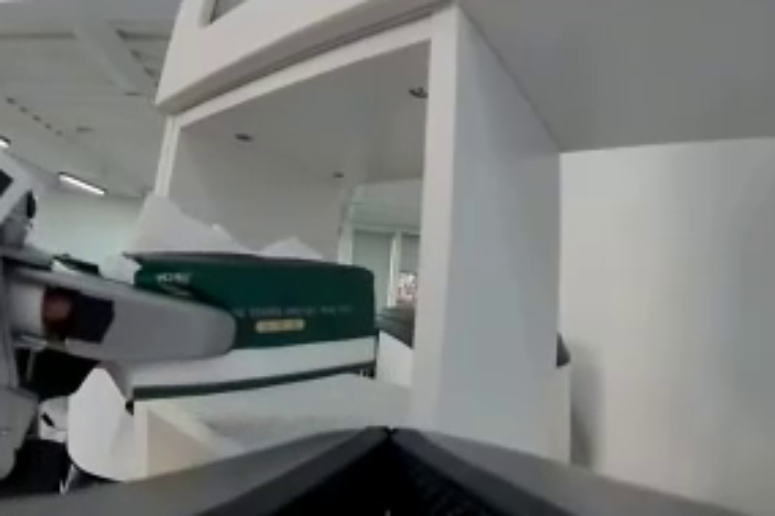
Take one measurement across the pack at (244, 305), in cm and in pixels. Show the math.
Physical size ≈ 7.2 cm
Opposite edges: (244, 255), (244, 389)
Size in the image = 389 - 255 = 134 px
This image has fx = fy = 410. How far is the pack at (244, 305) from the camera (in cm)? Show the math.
Distance from the camera = focal length * physical size / size in the image = 410 * 7.2 / 134 = 22.0 cm
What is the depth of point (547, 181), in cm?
31.0
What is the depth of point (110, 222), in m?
5.516
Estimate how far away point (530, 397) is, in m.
0.264
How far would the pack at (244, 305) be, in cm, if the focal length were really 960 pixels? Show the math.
Distance from the camera = focal length * physical size / size in the image = 960 * 7.2 / 134 = 51.6 cm
